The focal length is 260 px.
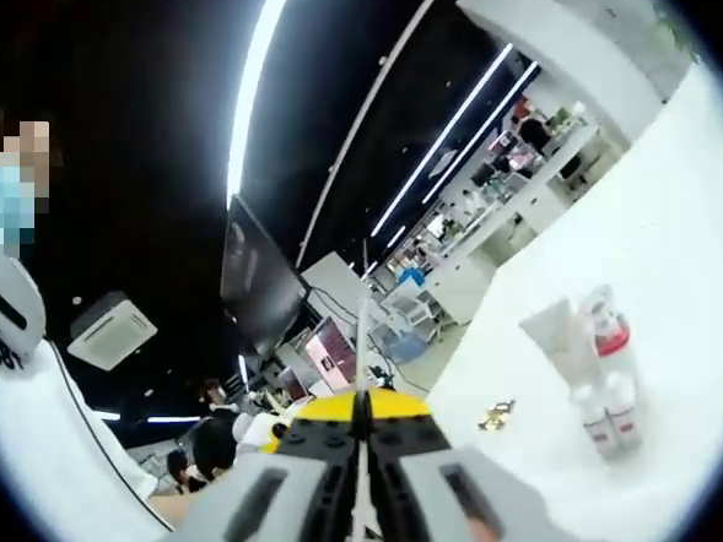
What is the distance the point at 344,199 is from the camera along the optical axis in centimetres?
401.7

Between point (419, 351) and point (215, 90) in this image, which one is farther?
point (419, 351)

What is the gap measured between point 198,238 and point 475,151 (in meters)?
5.108

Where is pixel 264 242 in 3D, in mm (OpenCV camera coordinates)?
(-232, -70, 585)

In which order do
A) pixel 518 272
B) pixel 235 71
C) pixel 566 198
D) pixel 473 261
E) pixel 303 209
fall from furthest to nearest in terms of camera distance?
pixel 303 209 > pixel 473 261 > pixel 566 198 > pixel 235 71 > pixel 518 272

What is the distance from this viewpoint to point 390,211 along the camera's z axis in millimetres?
5175

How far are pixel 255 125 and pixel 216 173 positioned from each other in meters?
0.534

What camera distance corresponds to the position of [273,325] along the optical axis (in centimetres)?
75.8

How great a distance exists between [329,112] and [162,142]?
164.5cm

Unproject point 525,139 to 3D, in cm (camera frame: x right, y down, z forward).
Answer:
(256.5, -208.6, 303.8)

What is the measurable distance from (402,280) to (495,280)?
9.988 feet

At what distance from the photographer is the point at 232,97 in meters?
1.384

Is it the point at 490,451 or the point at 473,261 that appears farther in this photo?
the point at 473,261

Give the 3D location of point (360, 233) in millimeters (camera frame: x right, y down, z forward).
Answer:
(-27, -785, 5362)

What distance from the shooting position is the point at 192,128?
4.470 ft

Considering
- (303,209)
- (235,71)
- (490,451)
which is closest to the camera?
(490,451)

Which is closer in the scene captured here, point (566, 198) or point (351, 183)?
point (566, 198)

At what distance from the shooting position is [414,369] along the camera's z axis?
3.185 m

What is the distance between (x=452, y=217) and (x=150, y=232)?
5.142 metres

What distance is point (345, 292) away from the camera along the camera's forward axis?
4.902m

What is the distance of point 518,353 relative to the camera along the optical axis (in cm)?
46.5

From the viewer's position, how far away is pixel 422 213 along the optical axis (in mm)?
5358

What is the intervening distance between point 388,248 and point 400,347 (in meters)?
2.350
